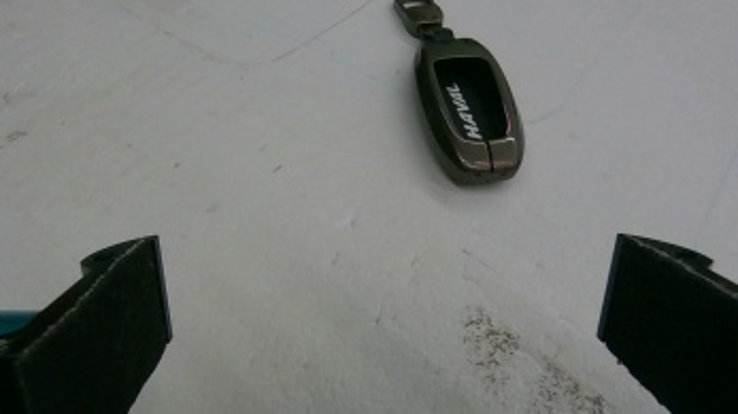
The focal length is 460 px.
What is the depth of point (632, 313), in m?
0.084
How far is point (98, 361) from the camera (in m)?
0.071
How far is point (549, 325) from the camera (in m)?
0.150
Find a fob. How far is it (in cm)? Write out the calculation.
Position in the image: (471, 109)
Edges: (420, 96), (500, 71)
Span in pixels = √((500 - 420)² + (96 - 71)²) = 84 px
Real span ≈ 3.6 cm
Depth = focal length × real span / span in pixels = 460 × 3.6 / 84 = 19.7 cm
